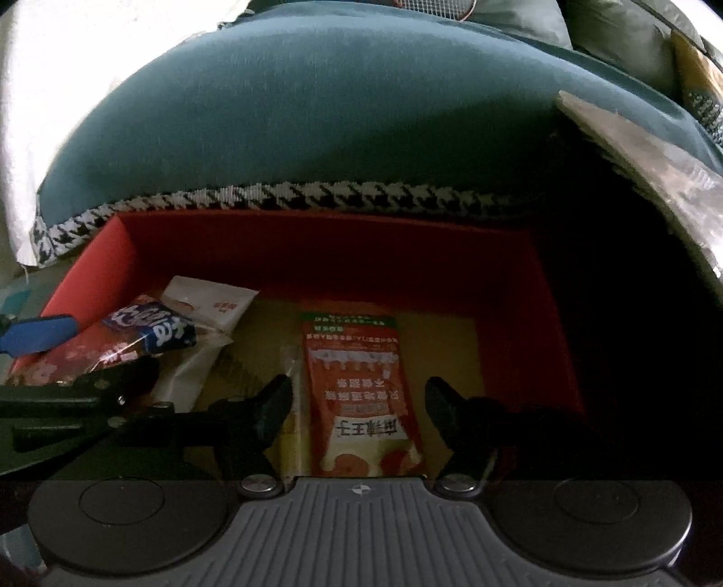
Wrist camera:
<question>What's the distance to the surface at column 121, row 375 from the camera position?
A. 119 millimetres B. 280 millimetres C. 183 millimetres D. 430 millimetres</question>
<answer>A.</answer>
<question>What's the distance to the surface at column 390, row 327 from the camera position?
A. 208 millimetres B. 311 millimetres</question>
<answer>A.</answer>
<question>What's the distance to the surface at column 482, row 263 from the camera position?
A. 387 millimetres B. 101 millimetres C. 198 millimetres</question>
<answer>C.</answer>
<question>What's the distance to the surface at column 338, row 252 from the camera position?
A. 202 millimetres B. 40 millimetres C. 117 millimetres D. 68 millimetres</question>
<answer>A.</answer>
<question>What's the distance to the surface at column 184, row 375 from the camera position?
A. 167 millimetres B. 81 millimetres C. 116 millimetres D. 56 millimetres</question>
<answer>A.</answer>
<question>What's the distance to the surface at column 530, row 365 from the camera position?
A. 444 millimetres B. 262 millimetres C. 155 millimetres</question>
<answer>C.</answer>
